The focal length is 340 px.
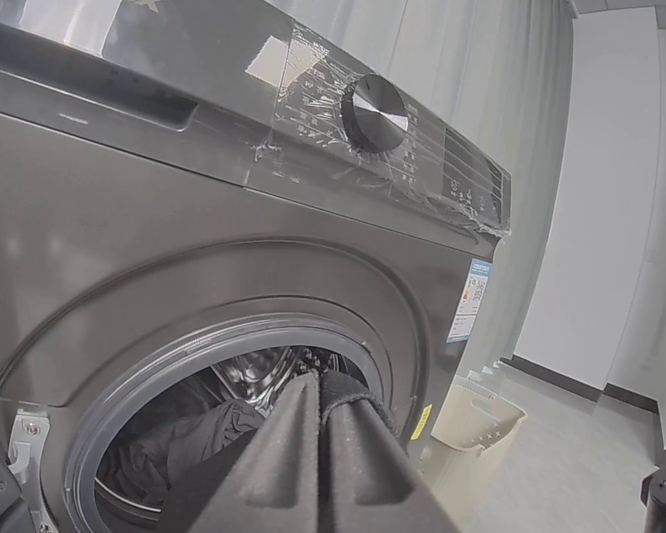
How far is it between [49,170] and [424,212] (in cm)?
29.8

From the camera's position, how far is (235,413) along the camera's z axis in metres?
0.512

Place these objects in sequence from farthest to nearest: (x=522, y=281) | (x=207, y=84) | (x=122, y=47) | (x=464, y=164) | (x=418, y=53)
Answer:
(x=522, y=281) > (x=418, y=53) > (x=464, y=164) > (x=207, y=84) > (x=122, y=47)

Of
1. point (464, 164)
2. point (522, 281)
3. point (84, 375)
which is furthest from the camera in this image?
point (522, 281)

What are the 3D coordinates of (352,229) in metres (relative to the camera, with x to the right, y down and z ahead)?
(0.015, -0.030, 0.269)

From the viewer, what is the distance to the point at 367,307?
32.6 cm

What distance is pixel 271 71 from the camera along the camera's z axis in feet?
0.611

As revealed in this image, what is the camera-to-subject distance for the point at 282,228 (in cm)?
23.1

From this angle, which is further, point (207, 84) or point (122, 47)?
point (207, 84)

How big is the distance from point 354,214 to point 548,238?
256.3 centimetres

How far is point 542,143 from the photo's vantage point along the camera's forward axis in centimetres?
183.5

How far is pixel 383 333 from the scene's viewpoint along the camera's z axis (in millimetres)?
353

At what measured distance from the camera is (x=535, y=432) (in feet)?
4.816

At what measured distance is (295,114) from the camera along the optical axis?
201mm

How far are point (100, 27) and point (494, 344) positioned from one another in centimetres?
237.8

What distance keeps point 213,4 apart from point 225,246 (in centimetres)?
15.5

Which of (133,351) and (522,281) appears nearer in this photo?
(133,351)

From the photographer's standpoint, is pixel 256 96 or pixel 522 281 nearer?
pixel 256 96

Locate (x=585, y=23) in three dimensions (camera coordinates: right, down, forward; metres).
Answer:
(2.227, -1.937, 1.992)

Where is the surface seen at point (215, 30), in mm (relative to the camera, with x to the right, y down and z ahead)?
(-69, -135, 158)

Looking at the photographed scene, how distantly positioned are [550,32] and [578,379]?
94.92 inches

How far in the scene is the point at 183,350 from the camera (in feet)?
0.723

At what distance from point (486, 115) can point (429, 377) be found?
1.333 metres
